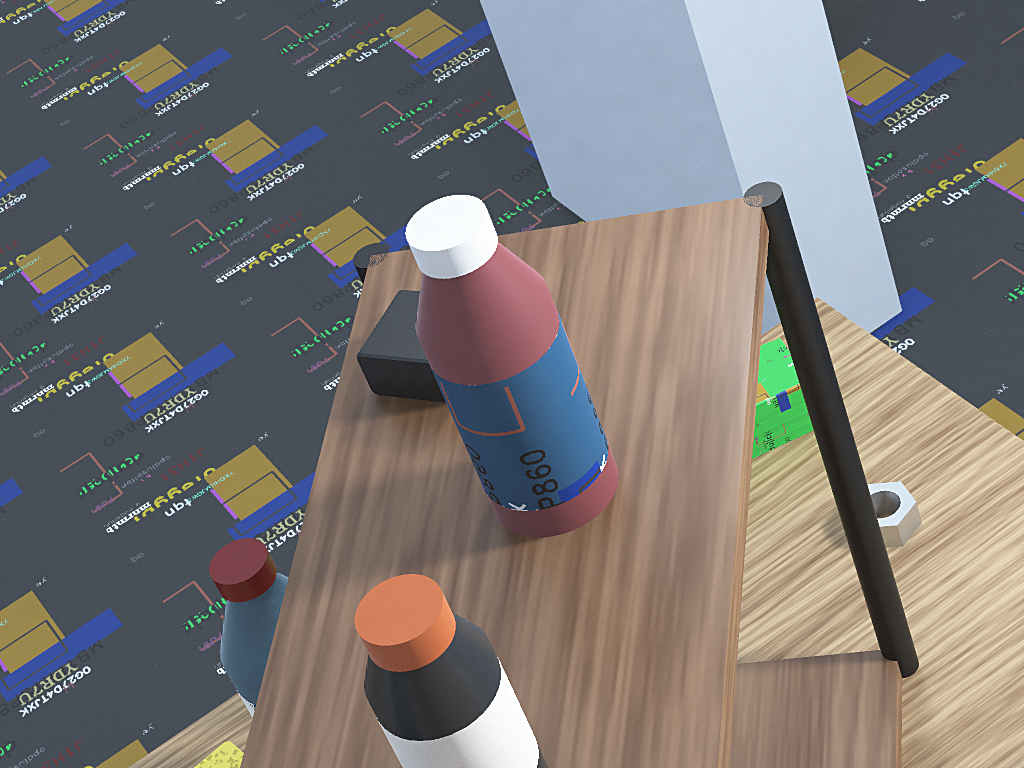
In this photo, of point (x=867, y=529) and the bottle at (x=508, y=373), the more distant one is point (x=867, y=529).
In this photo, of point (x=305, y=717) and point (x=854, y=715), the more distant one is point (x=854, y=715).
In this photo, of point (x=324, y=388) and point (x=362, y=81), the more distant one is point (x=362, y=81).
The distance from point (x=854, y=715) to point (x=305, y=717) is 15.7 inches.
The estimated depth of point (x=803, y=732) from the camera is 47.1 inches.
The actual distance between the bottle at (x=508, y=373) and point (x=750, y=568) is close to 18.8 inches.
The distance between the lens and point (x=750, y=568) is 51.5 inches.
